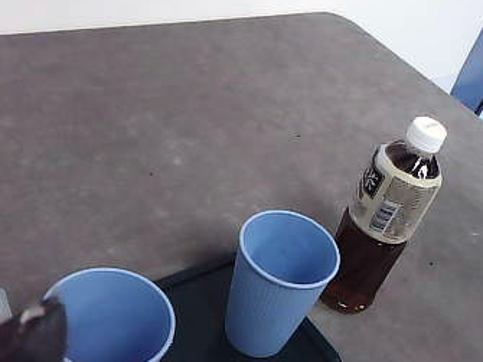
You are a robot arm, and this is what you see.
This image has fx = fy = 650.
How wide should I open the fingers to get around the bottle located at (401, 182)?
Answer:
Approx. 2.4 in
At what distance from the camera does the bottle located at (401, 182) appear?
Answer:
Approx. 21.8 in
